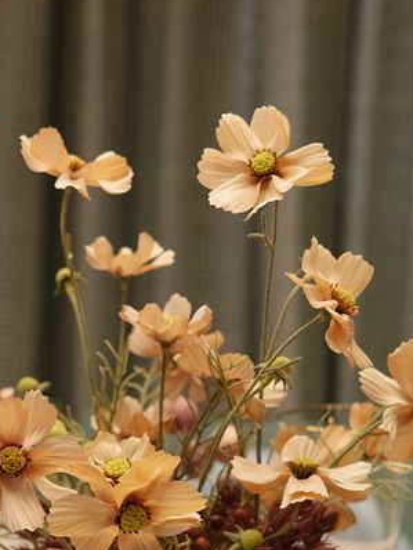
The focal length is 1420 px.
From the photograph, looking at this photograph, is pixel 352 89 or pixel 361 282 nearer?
pixel 361 282

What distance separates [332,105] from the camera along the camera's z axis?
2505 mm

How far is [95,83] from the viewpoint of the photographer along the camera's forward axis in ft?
8.77

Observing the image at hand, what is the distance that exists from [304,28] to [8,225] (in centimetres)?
69

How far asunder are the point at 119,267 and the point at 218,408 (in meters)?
0.11

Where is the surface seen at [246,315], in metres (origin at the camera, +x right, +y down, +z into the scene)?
(0.08, 0.08, 2.68)

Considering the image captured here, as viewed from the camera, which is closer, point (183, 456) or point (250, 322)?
point (183, 456)

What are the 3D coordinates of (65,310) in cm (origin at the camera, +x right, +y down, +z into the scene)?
(-28, 7, 285)

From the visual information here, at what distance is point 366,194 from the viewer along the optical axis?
2.49 m

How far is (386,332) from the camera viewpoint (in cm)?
254

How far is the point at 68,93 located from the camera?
278cm

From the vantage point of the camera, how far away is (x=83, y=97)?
8.86 feet

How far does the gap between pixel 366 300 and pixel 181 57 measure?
1.83 feet

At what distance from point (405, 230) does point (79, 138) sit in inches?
25.7

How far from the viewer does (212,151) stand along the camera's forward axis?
79 cm

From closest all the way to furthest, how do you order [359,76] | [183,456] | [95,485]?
[95,485], [183,456], [359,76]

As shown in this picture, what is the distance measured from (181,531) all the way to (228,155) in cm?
21

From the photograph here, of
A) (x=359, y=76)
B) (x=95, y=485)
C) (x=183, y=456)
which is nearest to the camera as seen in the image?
(x=95, y=485)

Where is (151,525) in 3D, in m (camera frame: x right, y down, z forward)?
(-0.03, 0.12, 0.68)

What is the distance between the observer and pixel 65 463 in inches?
27.8

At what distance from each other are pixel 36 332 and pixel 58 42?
0.56 m

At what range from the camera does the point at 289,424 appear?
0.85 m

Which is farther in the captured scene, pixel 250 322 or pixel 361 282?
pixel 250 322
